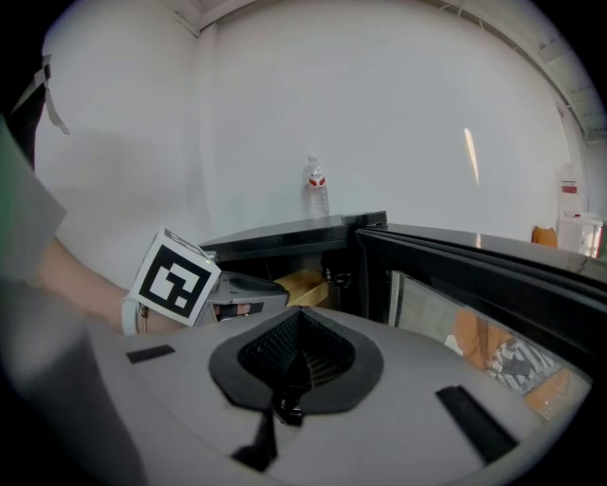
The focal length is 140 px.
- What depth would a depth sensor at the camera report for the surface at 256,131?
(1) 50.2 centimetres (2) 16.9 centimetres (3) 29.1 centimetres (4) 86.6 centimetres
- 1
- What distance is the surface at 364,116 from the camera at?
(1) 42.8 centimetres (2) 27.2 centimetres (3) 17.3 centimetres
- 1
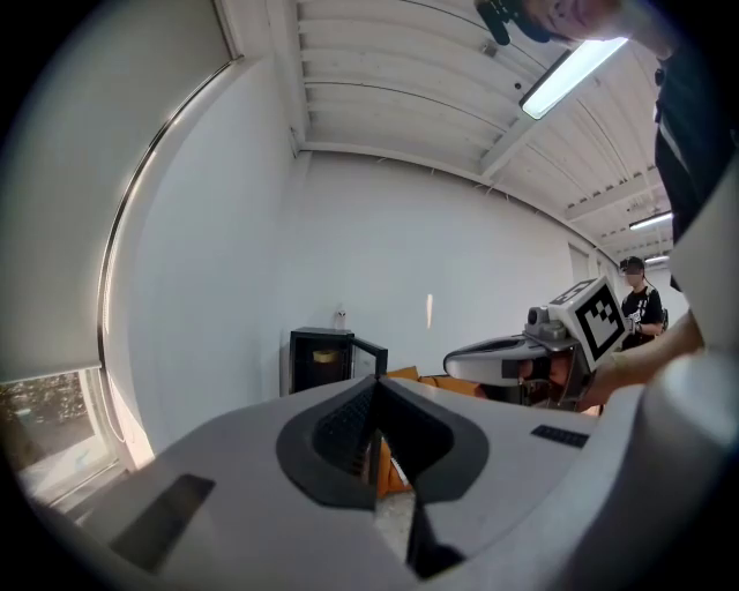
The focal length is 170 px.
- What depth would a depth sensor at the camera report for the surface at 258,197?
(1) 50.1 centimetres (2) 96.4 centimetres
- 2
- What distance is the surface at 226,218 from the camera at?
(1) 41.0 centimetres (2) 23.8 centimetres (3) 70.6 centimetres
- 3
